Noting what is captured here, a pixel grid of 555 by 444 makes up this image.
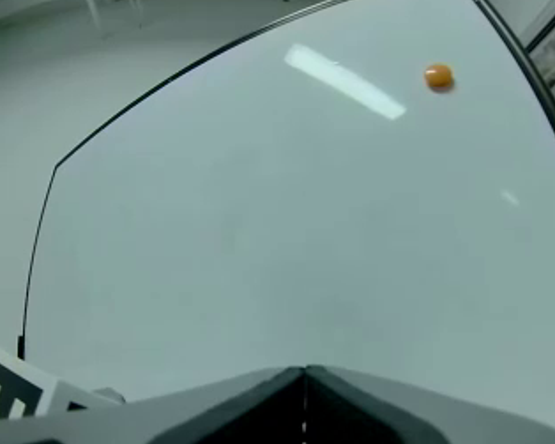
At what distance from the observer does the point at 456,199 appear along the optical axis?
0.646ft

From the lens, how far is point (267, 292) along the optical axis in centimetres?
26.0

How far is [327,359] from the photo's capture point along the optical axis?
8.30 inches

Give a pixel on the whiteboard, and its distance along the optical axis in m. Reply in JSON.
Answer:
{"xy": [308, 237], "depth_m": 0.256}

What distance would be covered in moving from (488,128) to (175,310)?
39.4 centimetres

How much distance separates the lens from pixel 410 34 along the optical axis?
271 mm

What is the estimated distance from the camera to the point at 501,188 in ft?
0.589

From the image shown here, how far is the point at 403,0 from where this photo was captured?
29.5 centimetres

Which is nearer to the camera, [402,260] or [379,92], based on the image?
[402,260]

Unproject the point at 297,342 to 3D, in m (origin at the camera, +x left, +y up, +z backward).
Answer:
(-0.017, -0.110, -0.229)

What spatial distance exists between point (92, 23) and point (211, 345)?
2.427m

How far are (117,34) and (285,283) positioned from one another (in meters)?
2.150

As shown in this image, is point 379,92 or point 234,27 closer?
point 379,92

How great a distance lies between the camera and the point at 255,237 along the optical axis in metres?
0.286

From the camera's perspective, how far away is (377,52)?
0.286m

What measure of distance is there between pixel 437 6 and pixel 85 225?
28.36 inches

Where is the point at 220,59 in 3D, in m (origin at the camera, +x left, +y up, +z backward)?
(0.110, 0.297, -0.449)
